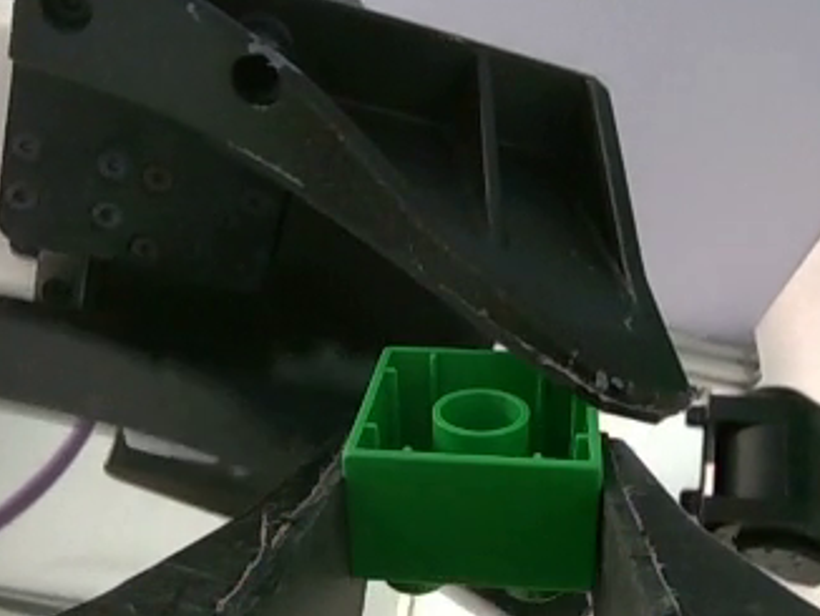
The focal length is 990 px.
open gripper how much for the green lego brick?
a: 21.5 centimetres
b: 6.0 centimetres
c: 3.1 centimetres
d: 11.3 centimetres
c
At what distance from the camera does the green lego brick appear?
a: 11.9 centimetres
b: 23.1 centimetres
a
